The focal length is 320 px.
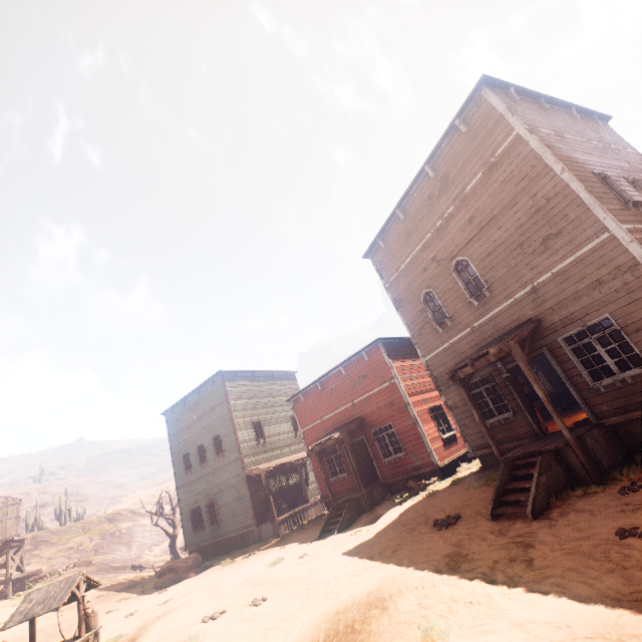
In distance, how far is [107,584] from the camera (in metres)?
21.8

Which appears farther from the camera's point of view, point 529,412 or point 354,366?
point 354,366

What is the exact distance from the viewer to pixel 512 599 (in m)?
4.51

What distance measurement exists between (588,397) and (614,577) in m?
6.04

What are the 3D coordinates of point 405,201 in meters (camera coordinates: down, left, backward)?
(-5.13, -3.63, -13.74)

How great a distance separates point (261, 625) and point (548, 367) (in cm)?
1685

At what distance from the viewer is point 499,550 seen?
242 inches

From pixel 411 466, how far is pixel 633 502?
9436 mm

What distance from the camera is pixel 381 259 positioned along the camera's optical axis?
1571 centimetres

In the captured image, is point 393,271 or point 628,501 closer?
point 628,501

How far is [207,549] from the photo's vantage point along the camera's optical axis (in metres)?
21.9

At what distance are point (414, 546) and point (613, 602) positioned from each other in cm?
514

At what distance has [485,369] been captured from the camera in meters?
11.5

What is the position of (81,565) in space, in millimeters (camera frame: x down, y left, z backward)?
(21378, 20939, -28094)

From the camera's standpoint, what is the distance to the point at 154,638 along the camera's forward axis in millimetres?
9008

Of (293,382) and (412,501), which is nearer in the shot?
(412,501)

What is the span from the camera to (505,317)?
10594mm

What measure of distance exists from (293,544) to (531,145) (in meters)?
17.6

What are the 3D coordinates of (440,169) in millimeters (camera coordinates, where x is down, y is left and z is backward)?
(-5674, -4475, -11984)

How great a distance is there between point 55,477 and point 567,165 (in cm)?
10593

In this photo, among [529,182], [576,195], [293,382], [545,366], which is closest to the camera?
[576,195]

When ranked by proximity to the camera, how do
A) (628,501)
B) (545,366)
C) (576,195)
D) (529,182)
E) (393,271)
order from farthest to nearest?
(545,366) > (393,271) > (529,182) > (576,195) > (628,501)

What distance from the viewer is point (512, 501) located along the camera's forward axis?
7.71 meters
